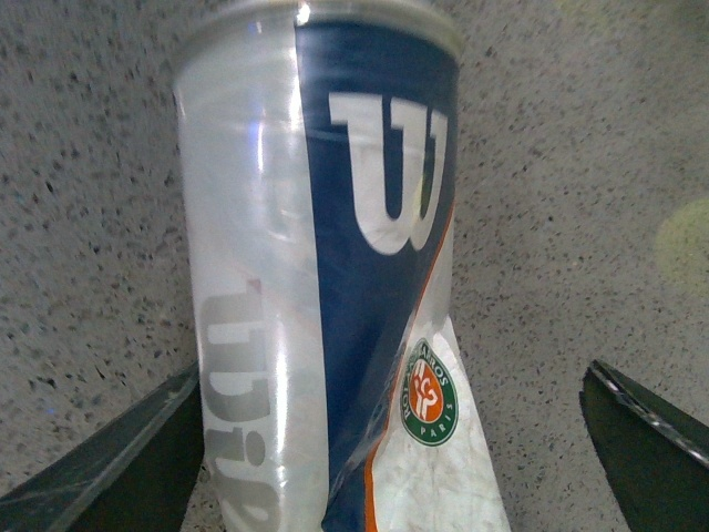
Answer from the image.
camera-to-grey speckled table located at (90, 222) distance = 12.6 centimetres.
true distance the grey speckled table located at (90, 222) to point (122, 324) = 3.1 centimetres.
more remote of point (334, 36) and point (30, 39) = Point (30, 39).
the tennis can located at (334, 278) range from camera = 7.4 centimetres.
